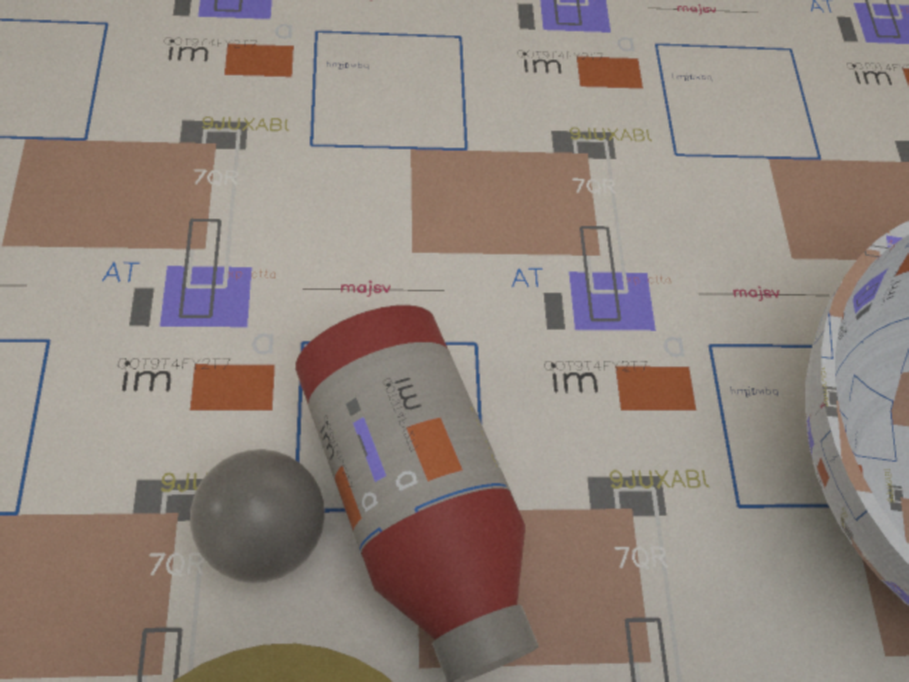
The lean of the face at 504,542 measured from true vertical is 43 degrees.
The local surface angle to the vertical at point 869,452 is 90 degrees.
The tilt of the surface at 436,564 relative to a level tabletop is 36 degrees.
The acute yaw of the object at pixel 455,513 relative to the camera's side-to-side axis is 68 degrees.
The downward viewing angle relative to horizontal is 63 degrees.
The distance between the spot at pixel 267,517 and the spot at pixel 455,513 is 2 in.
